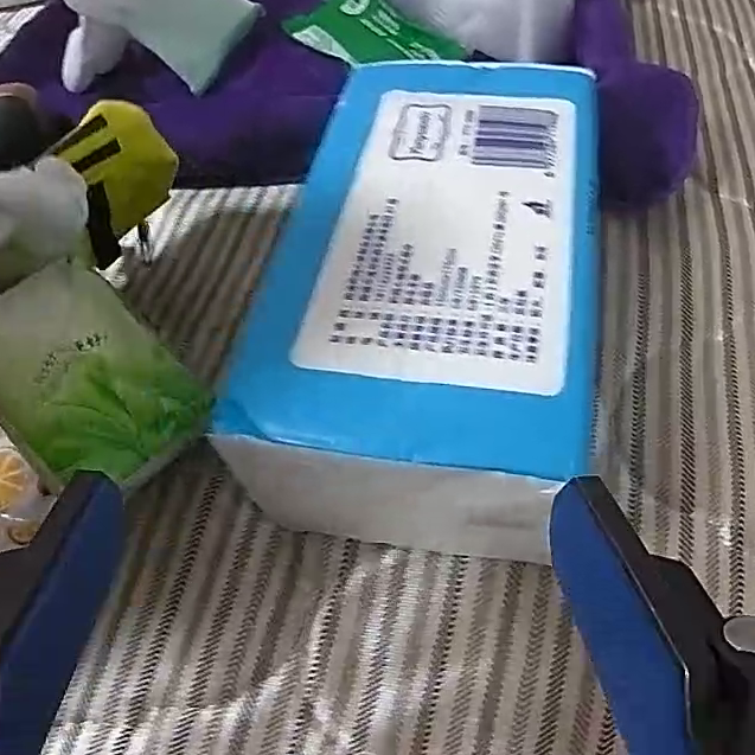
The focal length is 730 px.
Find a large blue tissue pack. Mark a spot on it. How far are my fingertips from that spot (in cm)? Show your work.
Where the fingertips would meet: at (345, 496), depth ≈ 12.9 cm
Large blue tissue pack: at (405, 389), depth ≈ 16.4 cm
Ahead = object depth − fingertip depth = 16.4 − 12.9 = 3.5 cm
Right of the fingertips ≈ 1.4 cm
Down from the fingertips ≈ -1.5 cm
Straight-line distance = √(ahead² + right² + down²) = √(3.5² + 1.4² + (-1.5)²) = 4.1 cm
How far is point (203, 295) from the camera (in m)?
0.281
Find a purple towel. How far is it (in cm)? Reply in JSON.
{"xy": [254, 127], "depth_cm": 29.1}
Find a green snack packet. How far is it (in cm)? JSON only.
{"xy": [70, 373], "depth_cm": 19.5}
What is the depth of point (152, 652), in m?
0.191
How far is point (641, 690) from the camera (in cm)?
7.5
